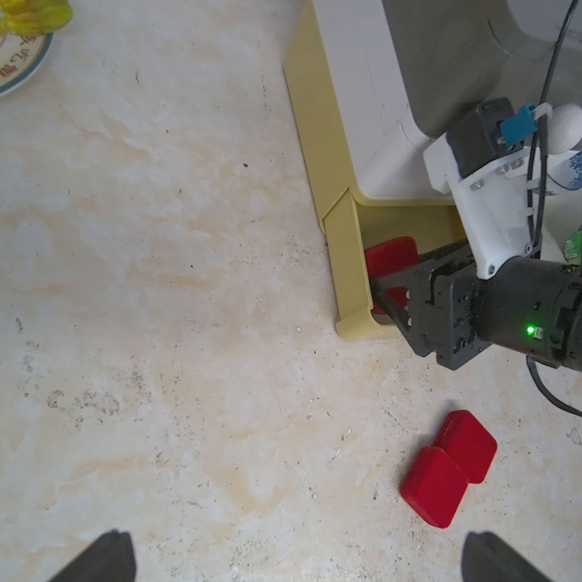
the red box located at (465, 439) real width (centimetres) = 6.1
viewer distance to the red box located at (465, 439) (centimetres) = 36.3
